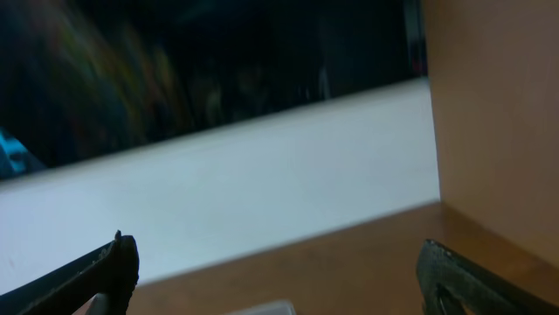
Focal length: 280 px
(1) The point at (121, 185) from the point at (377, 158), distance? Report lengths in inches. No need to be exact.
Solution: 28in
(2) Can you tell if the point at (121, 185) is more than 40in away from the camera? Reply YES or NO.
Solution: NO
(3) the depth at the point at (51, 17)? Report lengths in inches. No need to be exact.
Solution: 27in
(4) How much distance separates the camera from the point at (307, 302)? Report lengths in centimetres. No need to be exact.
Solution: 63cm
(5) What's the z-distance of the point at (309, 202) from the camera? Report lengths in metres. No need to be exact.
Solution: 0.84m
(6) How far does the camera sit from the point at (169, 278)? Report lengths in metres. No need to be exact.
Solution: 0.82m
